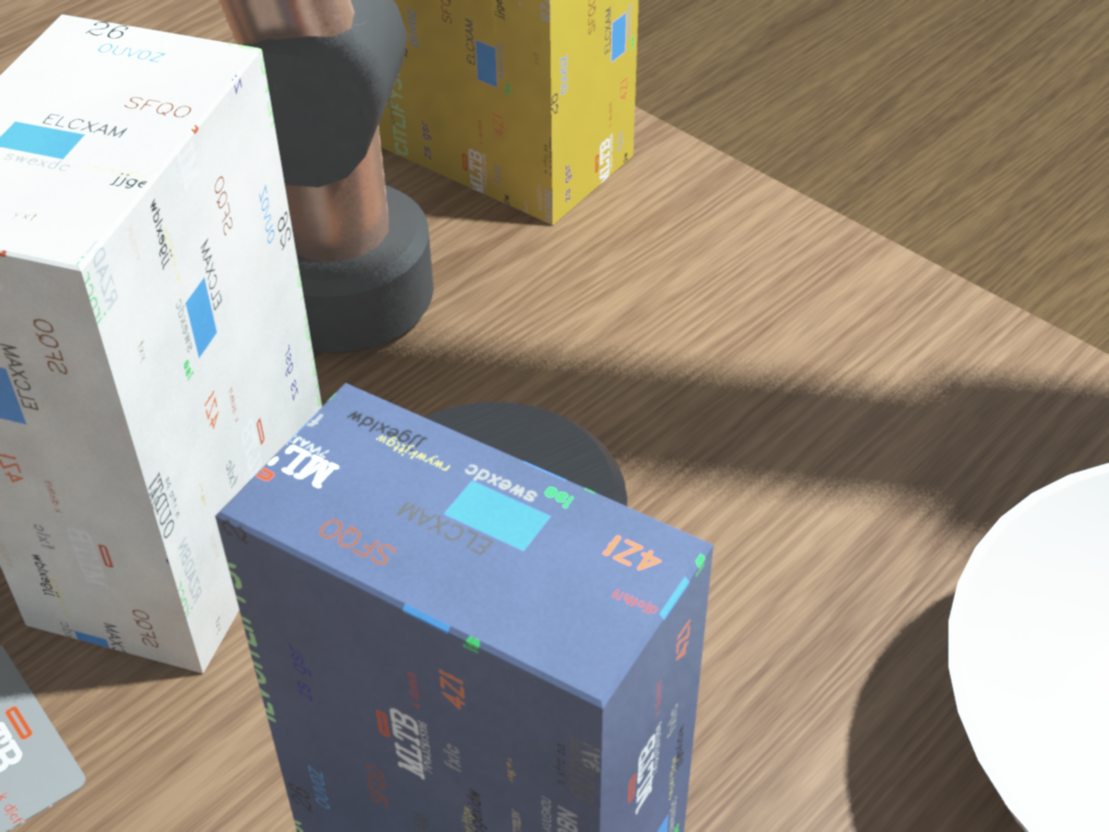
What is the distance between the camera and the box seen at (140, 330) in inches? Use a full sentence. Measured from the camera, the box seen at (140, 330) is 15.0 inches away.
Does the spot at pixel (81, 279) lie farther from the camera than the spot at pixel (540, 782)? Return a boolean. True
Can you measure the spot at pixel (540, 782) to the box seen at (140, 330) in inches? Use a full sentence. The distance separating the spot at pixel (540, 782) and the box seen at (140, 330) is roughly 6.7 inches.
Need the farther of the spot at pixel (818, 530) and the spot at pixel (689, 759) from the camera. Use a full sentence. As for the spot at pixel (818, 530) and the spot at pixel (689, 759), the farther away is the spot at pixel (818, 530).
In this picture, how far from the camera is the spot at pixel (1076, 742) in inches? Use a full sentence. The distance from the camera to the spot at pixel (1076, 742) is 17.3 inches.
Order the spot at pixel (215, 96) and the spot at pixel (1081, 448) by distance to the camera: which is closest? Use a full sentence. Of the spot at pixel (215, 96) and the spot at pixel (1081, 448), the one in front from the camera's view is the spot at pixel (215, 96).
